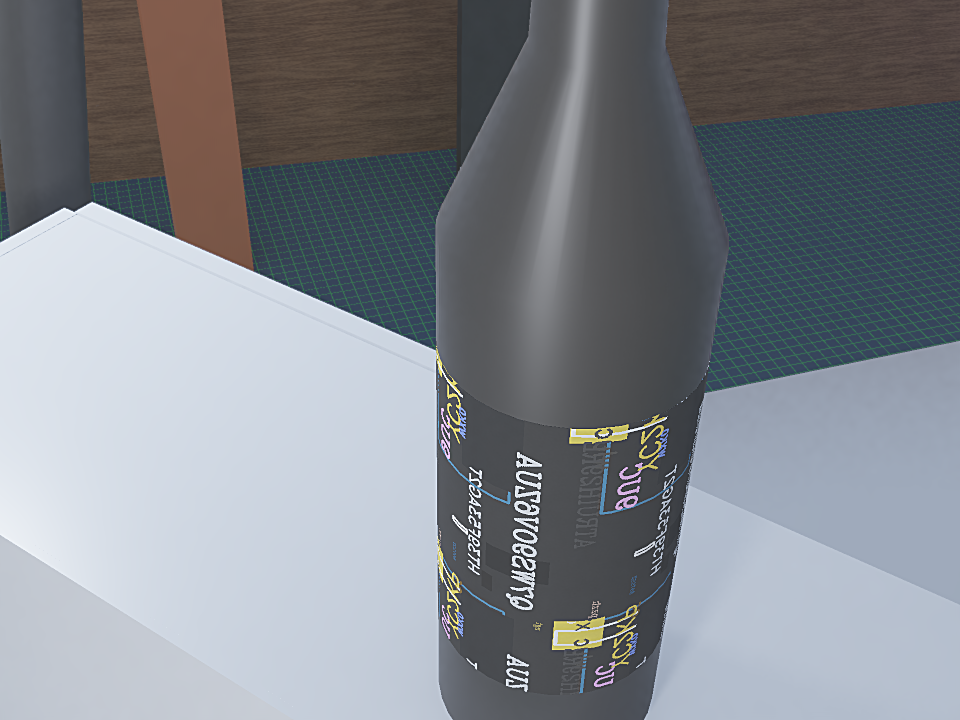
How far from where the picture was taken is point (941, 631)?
1.469 feet

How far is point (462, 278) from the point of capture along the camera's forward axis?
0.297 m

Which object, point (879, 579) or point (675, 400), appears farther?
point (879, 579)

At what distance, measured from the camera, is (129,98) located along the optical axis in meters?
3.311

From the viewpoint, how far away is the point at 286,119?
3.453 meters

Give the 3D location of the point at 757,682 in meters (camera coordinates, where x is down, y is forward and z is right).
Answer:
(0.114, 0.428, 0.098)

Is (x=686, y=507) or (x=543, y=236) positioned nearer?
(x=543, y=236)

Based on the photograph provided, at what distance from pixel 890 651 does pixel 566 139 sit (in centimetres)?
26.2

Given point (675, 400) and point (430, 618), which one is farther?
point (430, 618)

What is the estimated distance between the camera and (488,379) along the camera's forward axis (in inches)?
12.12

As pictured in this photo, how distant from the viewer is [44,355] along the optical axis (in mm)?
567

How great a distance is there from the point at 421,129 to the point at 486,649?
329.2 centimetres

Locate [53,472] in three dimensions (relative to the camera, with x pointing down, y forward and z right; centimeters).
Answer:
(4.7, 50.6, -17.8)

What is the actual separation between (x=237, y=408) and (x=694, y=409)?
0.271 meters

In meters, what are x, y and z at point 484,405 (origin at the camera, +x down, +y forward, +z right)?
(0.012, 0.314, 0.001)

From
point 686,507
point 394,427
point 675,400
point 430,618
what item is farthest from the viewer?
point 394,427

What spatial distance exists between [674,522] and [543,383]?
7.8 cm

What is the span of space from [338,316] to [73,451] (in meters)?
0.144

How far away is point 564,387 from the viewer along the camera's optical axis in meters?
0.299

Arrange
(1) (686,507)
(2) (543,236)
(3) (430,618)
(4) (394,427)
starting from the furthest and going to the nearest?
(4) (394,427) > (1) (686,507) > (3) (430,618) > (2) (543,236)

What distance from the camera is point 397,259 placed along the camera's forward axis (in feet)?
10.358

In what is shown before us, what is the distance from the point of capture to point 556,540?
0.332m

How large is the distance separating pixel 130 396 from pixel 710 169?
125.17 inches
